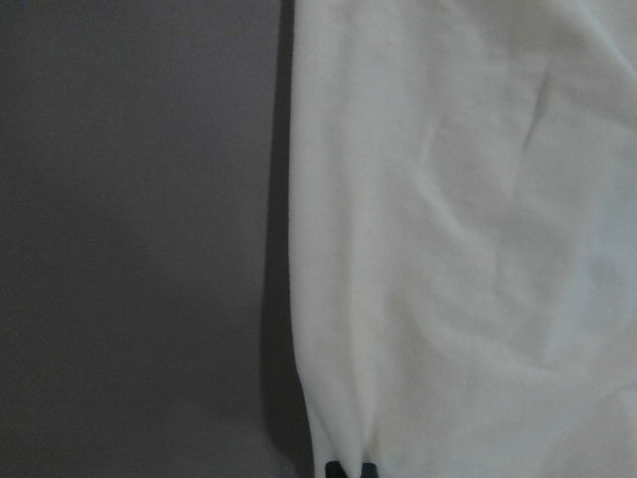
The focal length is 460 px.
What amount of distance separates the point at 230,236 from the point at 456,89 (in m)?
0.095

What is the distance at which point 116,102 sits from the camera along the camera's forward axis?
140 millimetres

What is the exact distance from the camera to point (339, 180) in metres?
0.155

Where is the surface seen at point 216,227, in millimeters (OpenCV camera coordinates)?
(-33, -5, 150)

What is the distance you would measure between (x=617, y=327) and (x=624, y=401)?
2.9cm

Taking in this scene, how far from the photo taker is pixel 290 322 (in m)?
0.158

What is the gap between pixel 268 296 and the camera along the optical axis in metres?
0.156

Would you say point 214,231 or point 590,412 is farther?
point 590,412

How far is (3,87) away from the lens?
5.25 inches

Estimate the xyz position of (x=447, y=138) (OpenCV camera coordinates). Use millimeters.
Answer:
(46, -36, 164)

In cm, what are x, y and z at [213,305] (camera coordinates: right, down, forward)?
(-3.5, 2.1, 15.2)

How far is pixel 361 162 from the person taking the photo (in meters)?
0.157

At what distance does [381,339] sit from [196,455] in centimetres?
7.3

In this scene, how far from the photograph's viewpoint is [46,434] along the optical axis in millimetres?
143

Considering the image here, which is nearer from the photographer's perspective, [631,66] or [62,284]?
[62,284]

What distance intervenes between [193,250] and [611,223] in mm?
154

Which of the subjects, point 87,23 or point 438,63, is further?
point 438,63

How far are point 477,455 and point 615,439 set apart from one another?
0.195ft

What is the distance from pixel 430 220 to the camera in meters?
0.163

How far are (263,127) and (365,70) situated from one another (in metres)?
0.040

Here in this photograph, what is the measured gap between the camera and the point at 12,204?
13.6 centimetres
